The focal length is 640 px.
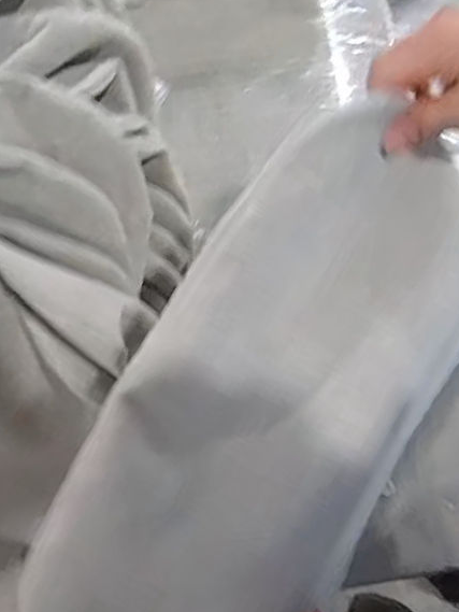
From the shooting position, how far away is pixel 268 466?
43.8 centimetres

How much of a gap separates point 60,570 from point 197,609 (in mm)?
99

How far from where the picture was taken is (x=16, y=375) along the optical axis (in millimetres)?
553

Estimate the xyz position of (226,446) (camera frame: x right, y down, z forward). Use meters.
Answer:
(-0.002, 0.095, 0.427)

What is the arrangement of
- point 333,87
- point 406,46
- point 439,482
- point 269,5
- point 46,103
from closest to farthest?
1. point 406,46
2. point 46,103
3. point 439,482
4. point 333,87
5. point 269,5

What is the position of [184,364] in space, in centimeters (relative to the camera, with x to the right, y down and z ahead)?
(-2.8, 3.7, 40.2)

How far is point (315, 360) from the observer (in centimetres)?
43.1

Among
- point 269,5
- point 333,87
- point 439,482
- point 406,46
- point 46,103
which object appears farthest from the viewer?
point 269,5

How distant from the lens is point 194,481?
1.372ft

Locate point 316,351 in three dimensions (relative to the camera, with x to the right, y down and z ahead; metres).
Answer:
(0.059, 0.031, 0.430)

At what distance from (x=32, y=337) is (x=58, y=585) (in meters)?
0.21

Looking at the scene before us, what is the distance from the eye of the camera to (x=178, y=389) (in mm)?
406

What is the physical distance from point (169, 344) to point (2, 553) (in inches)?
14.52

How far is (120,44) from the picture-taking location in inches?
21.22

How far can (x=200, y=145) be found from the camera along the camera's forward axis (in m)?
0.83

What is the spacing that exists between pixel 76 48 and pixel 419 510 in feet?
1.69

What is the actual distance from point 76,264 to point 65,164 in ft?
0.24

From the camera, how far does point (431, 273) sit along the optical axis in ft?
1.50

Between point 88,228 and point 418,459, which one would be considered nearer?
point 88,228

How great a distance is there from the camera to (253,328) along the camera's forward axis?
40.9cm

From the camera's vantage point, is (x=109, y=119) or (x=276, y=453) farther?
(x=109, y=119)

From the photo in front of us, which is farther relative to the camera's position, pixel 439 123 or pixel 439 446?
pixel 439 446

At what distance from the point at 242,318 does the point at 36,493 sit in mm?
331
